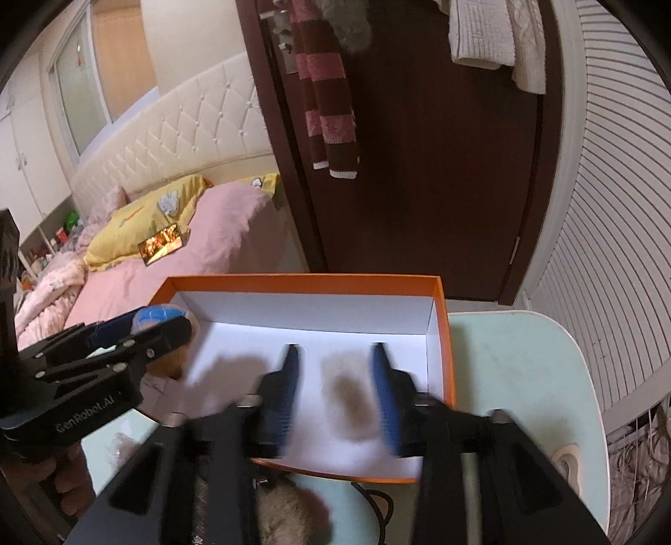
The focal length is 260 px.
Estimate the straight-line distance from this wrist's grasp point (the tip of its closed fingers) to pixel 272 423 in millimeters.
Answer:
60

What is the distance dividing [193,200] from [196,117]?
0.963ft

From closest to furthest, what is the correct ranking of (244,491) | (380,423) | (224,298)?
1. (244,491)
2. (380,423)
3. (224,298)

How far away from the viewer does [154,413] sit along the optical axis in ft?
0.58

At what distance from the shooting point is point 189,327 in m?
0.14

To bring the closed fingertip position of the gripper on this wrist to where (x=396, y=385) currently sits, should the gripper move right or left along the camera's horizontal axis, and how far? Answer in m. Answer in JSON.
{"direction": "right", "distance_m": 0.021}

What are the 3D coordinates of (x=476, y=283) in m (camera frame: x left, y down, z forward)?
(-0.502, -0.008, 0.828)

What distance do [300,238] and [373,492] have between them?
838mm

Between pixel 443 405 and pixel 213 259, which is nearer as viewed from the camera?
pixel 443 405

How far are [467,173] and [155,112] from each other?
3.526ft

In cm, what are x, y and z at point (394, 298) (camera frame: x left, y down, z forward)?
(-4.2, 1.0, 18.5)

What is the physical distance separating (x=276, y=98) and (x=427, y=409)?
29.22 inches

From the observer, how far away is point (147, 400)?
17.3 centimetres

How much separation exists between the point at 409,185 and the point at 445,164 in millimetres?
120

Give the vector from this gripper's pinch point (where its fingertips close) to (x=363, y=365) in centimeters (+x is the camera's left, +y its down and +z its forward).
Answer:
(-2.1, 2.7, 6.8)

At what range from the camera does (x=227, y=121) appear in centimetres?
63.0

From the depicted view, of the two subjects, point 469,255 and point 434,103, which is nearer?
point 434,103

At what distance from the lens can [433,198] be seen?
666 millimetres

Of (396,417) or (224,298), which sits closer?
(396,417)

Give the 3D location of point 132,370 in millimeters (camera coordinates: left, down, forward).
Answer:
(92, 39, 86)

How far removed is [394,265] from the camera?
88.3 centimetres

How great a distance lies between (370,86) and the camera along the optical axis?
481 mm

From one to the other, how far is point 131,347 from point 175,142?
3.143 ft

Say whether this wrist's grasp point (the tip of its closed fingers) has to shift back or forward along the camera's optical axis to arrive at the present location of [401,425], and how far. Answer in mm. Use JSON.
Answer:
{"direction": "back", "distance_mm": 59}

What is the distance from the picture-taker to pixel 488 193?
0.59 meters

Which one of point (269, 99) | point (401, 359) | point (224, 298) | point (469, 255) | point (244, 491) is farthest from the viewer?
point (469, 255)

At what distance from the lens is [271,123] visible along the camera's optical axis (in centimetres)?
60.5
